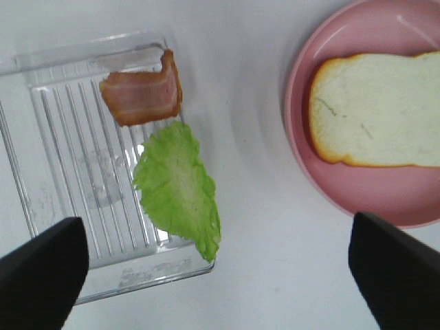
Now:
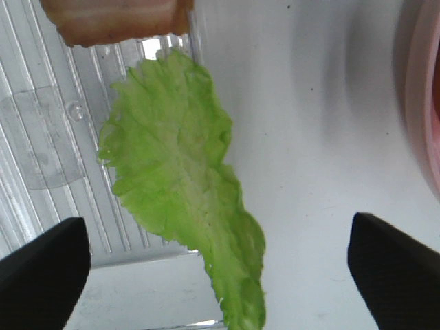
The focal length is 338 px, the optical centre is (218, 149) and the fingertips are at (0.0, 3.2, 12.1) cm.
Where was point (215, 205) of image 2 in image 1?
[198, 197]
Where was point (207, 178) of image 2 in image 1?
[193, 182]
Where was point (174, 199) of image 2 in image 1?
[175, 203]
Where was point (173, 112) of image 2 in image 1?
[174, 150]
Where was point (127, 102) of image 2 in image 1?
[149, 151]
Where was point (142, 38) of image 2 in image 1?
[156, 120]
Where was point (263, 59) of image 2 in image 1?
[217, 127]
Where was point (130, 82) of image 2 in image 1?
[151, 141]
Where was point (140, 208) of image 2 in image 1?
[155, 214]
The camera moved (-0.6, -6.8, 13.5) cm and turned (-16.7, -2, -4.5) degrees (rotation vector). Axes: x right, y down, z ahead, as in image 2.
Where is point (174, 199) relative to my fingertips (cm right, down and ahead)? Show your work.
In image 1: (175, 203)
Lens distortion: small
Without the rotation = (175, 203) rotated by (16.7, 2, 4.5) degrees = (187, 101)
Disparity in y = 101 - 199 = -98 px
Pixels from centre = 101 - 149 = -48 px
Depth = (focal length × move down - pixels from centre × move ahead) / disparity = (338 × (-6.8) - (-48) × 13.5) / (-98) = (-2298.4 - (-648)) / (-98) = -1650.4 / (-98) = 16.8 cm
Right of the camera = (x - centre x) × depth / focal length = (174 - 218) × 16.8 / 338 = -2.2 cm
Down from the camera = (y - centre y) × depth / focal length = (199 - 149) × 16.8 / 338 = 2.5 cm
From the fingertips = (right, down, depth) - fingertips = (-2.2, 2.5, 16.8) - (0.0, 3.2, 12.1) = (-2.2, -0.7, 4.7) cm
Between the fingers? no
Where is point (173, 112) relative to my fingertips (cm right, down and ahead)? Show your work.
In image 1: (174, 150)
Lens distortion: small
Without the rotation = (174, 150) rotated by (16.7, 2, 4.5) degrees = (188, 46)
Disparity in y = 46 - 112 = -66 px
Pixels from centre = 46 - 149 = -103 px
Depth = (focal length × move down - pixels from centre × move ahead) / disparity = (338 × (-6.8) - (-103) × 13.5) / (-66) = (-2298.4 - (-1390.5)) / (-66) = -907.9 / (-66) = 13.8 cm
Right of the camera = (x - centre x) × depth / focal length = (173 - 218) × 13.8 / 338 = -1.8 cm
Down from the camera = (y - centre y) × depth / focal length = (112 - 149) × 13.8 / 338 = -1.5 cm
From the fingertips = (right, down, depth) - fingertips = (-1.8, -1.5, 13.8) - (0.0, 3.2, 12.1) = (-1.8, -4.7, 1.7) cm
Between the fingers? no
